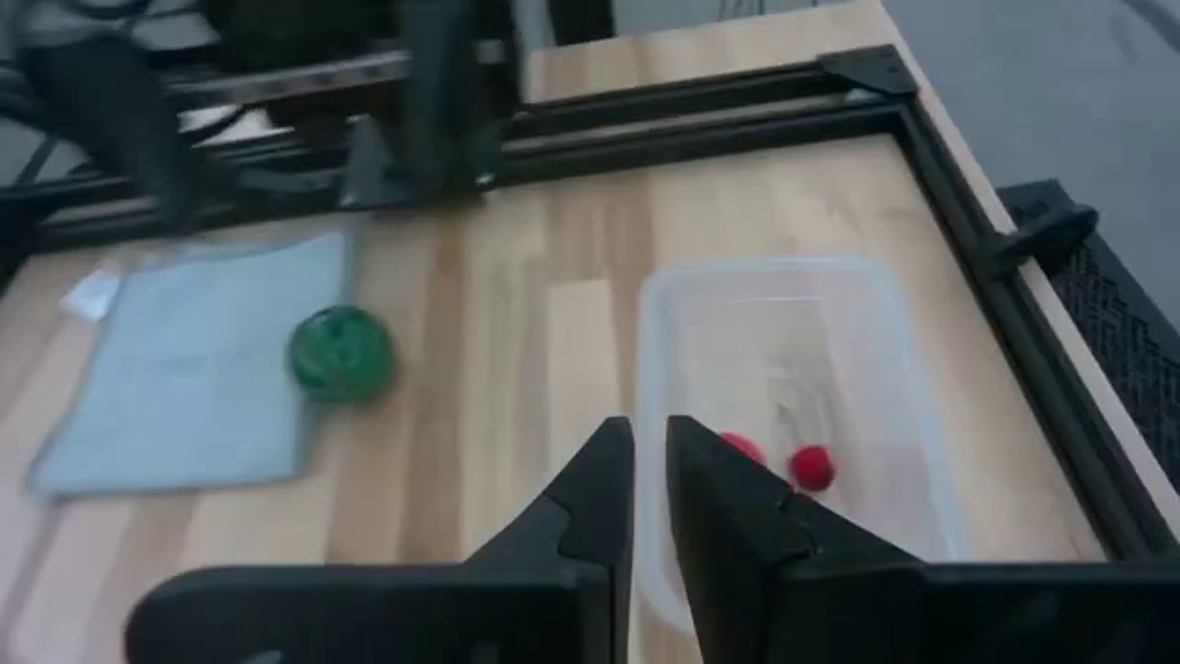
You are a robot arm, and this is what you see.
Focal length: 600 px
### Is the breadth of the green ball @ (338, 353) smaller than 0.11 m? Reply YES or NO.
YES

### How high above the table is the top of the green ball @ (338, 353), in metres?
Its top is 0.055 m up.

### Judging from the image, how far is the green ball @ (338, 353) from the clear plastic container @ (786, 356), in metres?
Somewhere around 0.264 m.

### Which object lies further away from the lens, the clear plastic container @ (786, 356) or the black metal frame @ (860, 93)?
That's the black metal frame.

